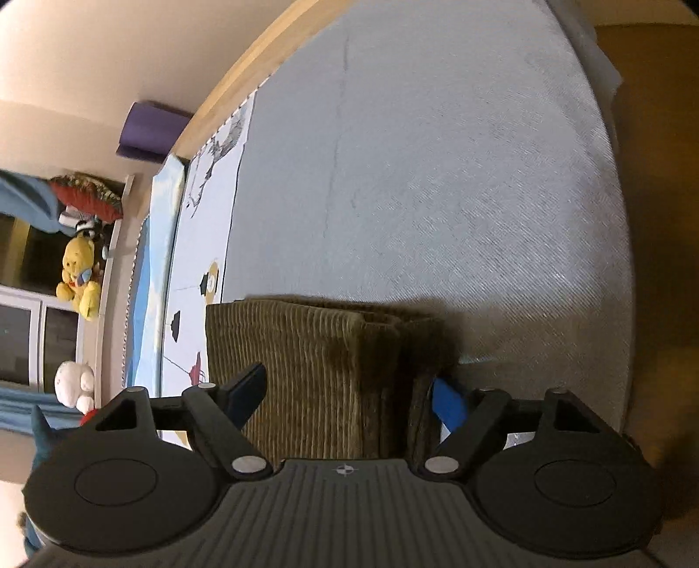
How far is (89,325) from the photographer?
117.3cm

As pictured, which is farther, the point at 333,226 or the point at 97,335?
the point at 97,335

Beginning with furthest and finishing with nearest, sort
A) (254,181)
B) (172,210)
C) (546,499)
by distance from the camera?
(172,210), (254,181), (546,499)

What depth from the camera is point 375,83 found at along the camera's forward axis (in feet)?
0.675

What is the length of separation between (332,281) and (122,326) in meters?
1.323

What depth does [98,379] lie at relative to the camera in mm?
1058

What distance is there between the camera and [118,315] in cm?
112.8

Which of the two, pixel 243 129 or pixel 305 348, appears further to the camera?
pixel 243 129

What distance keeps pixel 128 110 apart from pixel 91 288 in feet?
2.434

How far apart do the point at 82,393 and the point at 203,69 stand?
1379 mm

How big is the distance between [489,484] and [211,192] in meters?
0.512

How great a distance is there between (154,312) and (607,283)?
818 millimetres

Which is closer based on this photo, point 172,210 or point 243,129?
point 243,129

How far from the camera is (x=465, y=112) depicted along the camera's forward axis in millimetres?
148

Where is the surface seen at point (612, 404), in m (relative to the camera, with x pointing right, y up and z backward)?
(0.097, -0.041, -0.085)

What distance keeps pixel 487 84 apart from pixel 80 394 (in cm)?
163.9

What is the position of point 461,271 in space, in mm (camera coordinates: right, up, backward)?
(52, 10, -144)

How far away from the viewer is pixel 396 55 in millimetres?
192

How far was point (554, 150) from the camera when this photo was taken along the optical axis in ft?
0.366

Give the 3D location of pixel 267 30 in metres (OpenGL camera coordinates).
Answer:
(-0.115, 0.379, -0.348)

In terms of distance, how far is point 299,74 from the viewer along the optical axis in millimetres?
304

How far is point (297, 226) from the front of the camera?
0.833 ft

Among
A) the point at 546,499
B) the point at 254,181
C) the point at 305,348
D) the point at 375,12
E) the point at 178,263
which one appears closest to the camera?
the point at 546,499
